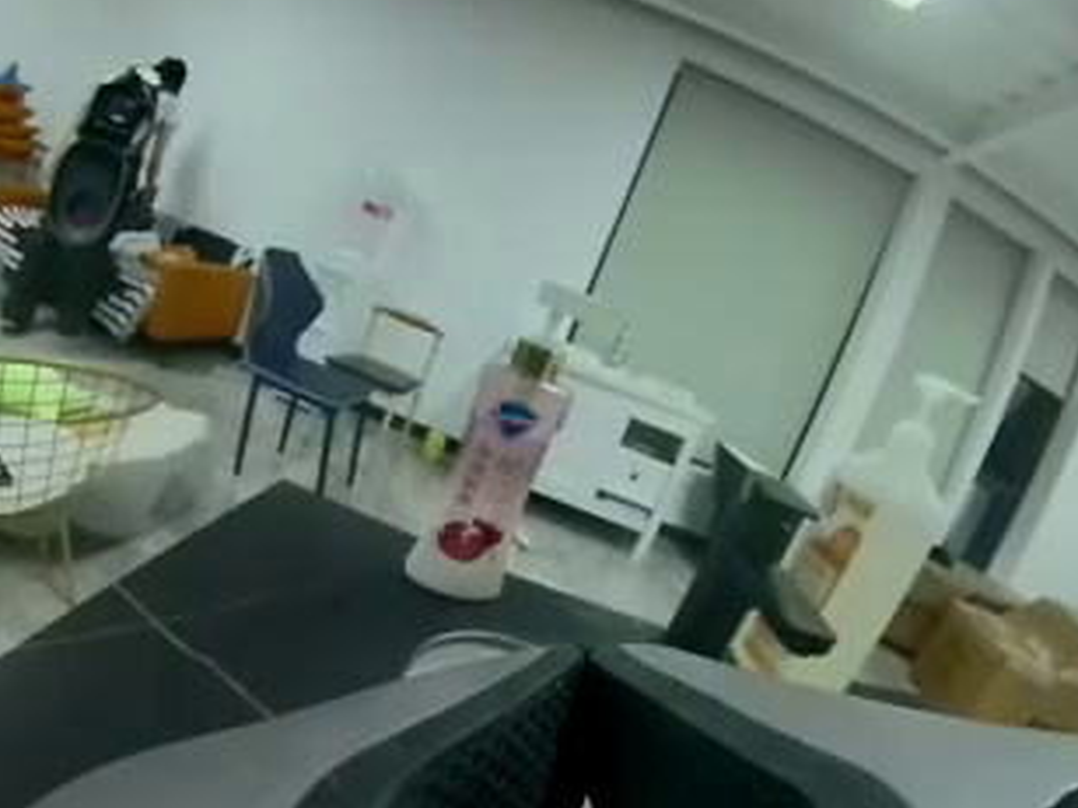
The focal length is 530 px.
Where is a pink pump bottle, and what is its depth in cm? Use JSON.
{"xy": [488, 491], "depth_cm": 38.3}
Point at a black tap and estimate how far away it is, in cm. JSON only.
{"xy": [743, 547], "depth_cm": 39.8}
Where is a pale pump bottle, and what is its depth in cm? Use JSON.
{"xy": [880, 512], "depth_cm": 36.9}
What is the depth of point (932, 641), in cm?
221.2
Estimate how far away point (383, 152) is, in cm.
278.1
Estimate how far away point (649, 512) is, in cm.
250.7
